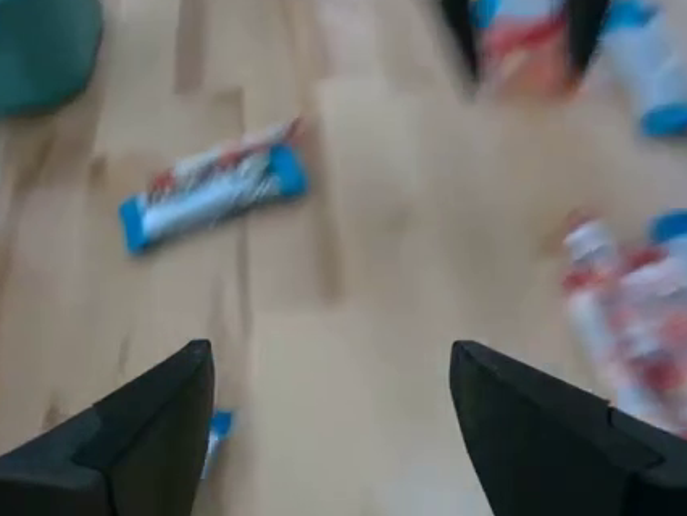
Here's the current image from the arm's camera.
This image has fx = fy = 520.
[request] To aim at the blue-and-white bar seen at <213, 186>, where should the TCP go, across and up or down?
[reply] 4.7cm to the left / 0.6cm up
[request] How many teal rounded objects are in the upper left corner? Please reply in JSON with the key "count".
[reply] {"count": 1}
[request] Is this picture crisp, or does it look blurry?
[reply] It looks quite blurry, especially the items lying on the surface.
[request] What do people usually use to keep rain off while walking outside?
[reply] An umbrella
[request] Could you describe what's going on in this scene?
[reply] Dark gripper fingers reach in from the bottom over a light wood-grain surface. Several wrapped items in blue, white and red are scattered around, with a group of them on the right. Part of a teal object shows in the upper left, and more dark pieces show at the top.
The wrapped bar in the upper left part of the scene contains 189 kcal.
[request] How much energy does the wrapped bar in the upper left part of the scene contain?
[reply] 189 kcal
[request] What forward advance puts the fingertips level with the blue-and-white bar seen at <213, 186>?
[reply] approx. 16.4cm
